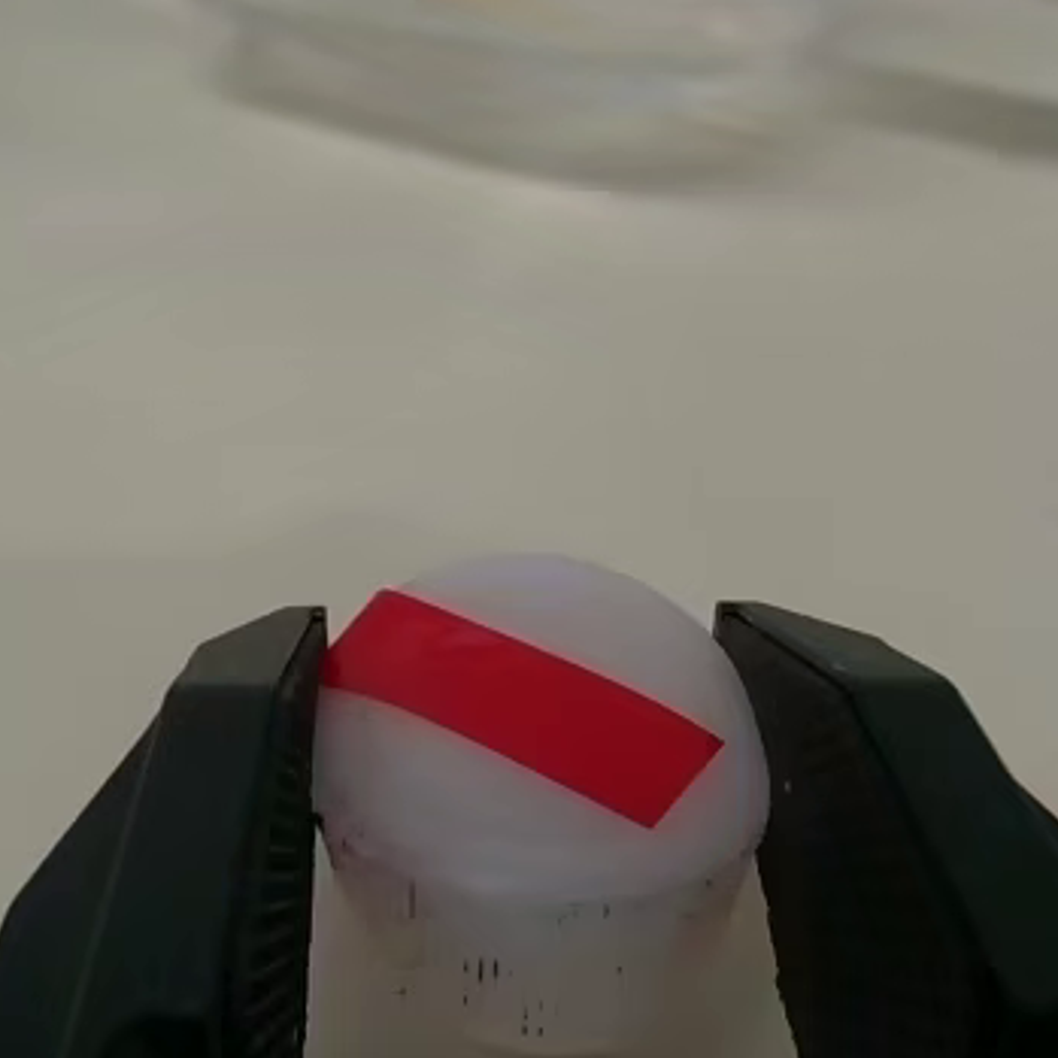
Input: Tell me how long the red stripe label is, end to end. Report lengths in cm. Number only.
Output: 2.7
